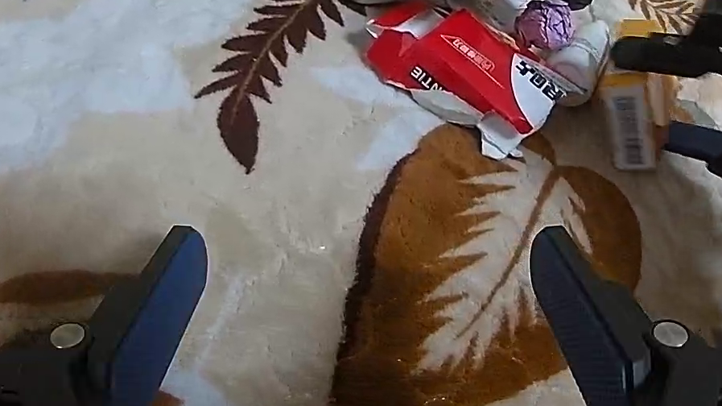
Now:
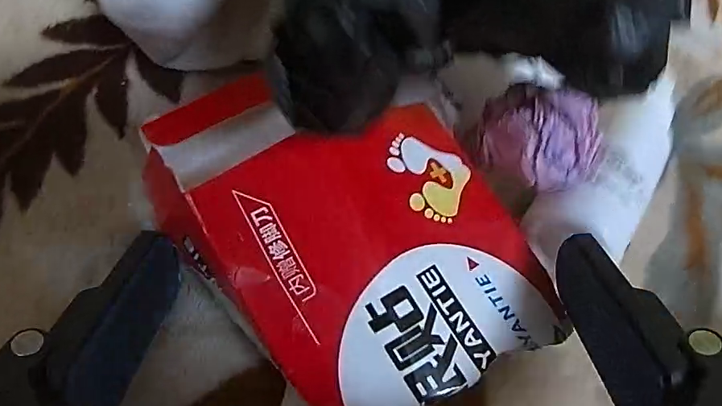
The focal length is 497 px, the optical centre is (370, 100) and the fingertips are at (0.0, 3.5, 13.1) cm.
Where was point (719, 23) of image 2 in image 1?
[636, 9]
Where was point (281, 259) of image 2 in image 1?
[474, 56]
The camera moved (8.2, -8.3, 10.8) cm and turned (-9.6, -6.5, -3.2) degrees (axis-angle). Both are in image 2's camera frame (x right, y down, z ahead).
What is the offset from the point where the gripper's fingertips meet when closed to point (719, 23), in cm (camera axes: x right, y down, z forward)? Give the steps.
In image 1: (636, 9)
Lens distortion: large, but it mostly cancels out here
Corrected for the turn = (636, 9) rotated by (9.6, 6.5, 3.2) degrees = (736, -72)
Shift in y = -72 - 23 = -95 px
Pixels from centre = -72 - 100 = -172 px
Depth = (focal length * move down - pixels from centre * move ahead) / shift = (497 * (-8.3) - (-172) * 10.8) / (-95) = (-4125.1 - (-1857.6)) / (-95) = -2267.5 / (-95) = 23.9 cm
Right of the camera: about 20.7 cm
Down from the camera: about -4.5 cm
Offset = (right, down, depth) - fingertips = (20.7, -4.5, 23.9) - (0.0, 3.5, 13.1) = (20.7, -8.0, 10.8) cm
Between the fingers? no
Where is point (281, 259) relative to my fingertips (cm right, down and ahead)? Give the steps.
In image 1: (474, 56)
Lens distortion: small
Corrected for the turn = (474, 56) rotated by (9.6, 6.5, 3.2) degrees = (544, -25)
Shift in y = -25 - 259 = -284 px
Pixels from centre = -25 - 100 = -125 px
Depth = (focal length * move down - pixels from centre * move ahead) / shift = (497 * (-8.3) - (-125) * 10.8) / (-284) = (-4125.1 - (-1350)) / (-284) = -2775.1 / (-284) = 9.8 cm
Right of the camera: about -1.8 cm
Down from the camera: about 3.3 cm
Offset = (right, down, depth) - fingertips = (-1.8, 3.3, 9.8) - (0.0, 3.5, 13.1) = (-1.8, -0.2, -3.3) cm
Between the fingers? maybe
